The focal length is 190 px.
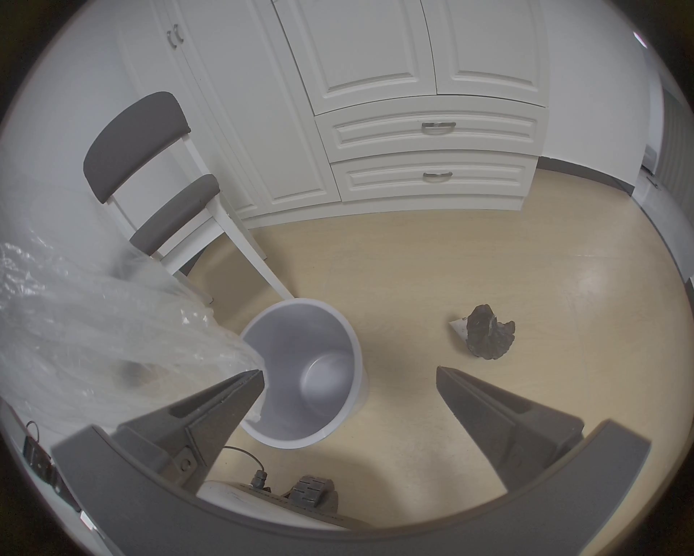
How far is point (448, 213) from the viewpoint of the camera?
27.73 inches

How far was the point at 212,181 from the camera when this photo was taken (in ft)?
1.026

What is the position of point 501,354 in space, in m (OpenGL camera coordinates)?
(0.283, -0.138, -0.270)

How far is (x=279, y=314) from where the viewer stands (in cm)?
32.9

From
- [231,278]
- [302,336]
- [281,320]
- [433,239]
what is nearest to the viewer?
[281,320]

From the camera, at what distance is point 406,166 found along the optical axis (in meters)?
0.606

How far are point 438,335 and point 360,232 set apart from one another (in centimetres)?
49.5

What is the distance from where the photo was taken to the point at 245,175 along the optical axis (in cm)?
73.0

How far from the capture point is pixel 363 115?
0.481m

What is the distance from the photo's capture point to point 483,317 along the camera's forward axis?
0.301 metres

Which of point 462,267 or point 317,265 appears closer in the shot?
point 462,267

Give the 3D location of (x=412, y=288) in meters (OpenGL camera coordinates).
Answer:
(0.197, -0.029, -0.545)

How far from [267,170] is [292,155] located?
0.147 meters

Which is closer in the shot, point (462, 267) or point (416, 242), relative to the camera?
point (462, 267)

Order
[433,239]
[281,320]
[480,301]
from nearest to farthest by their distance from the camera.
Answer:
[281,320] < [480,301] < [433,239]

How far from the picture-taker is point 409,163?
59.3cm

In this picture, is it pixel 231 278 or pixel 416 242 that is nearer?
pixel 416 242

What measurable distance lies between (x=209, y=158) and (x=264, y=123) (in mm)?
359

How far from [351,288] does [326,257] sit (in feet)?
0.627

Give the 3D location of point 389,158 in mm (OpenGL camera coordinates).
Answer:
(151, 432, -594)

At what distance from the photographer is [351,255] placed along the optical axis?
69.5 cm

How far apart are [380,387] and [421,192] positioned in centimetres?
69.5

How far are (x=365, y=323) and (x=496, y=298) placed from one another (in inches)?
15.30
